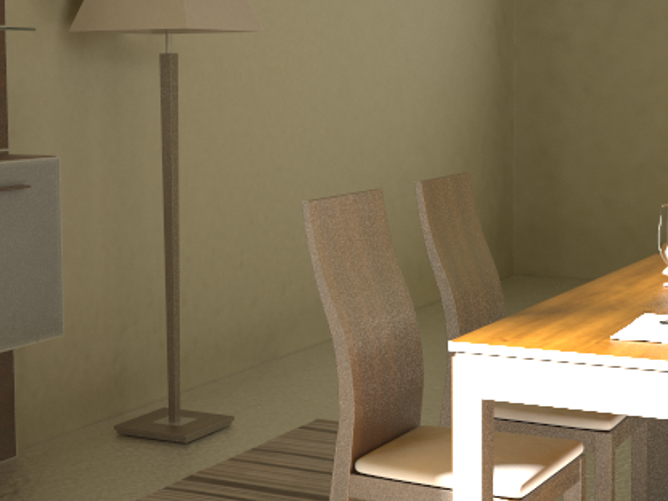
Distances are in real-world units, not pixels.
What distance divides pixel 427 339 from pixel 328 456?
217cm

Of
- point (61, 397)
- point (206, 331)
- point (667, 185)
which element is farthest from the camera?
point (667, 185)

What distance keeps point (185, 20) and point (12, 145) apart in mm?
727

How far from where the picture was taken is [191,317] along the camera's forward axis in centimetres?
582

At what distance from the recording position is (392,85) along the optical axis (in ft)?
24.2

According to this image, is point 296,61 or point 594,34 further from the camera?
point 594,34

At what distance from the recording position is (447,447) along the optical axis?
307cm

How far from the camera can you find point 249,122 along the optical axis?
6136 millimetres

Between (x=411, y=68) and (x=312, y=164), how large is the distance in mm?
1194

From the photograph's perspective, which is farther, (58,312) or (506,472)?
(58,312)

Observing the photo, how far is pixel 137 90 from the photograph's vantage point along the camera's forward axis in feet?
17.7

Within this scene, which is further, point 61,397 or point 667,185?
point 667,185

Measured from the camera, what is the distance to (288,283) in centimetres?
651

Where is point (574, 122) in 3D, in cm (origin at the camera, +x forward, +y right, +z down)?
(876, 148, -79)

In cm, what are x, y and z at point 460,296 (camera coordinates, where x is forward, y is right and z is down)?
(357, 31, 11)

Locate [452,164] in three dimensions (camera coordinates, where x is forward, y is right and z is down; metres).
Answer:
(8.11, 0.67, -0.49)

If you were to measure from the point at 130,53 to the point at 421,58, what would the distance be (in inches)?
104

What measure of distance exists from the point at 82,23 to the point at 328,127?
6.77 feet

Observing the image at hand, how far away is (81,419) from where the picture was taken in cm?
522

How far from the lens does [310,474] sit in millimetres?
4612

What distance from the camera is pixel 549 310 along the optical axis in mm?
2982

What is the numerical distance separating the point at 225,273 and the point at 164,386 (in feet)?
1.98

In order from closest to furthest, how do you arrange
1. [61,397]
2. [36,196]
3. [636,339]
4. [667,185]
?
[636,339] < [36,196] < [61,397] < [667,185]
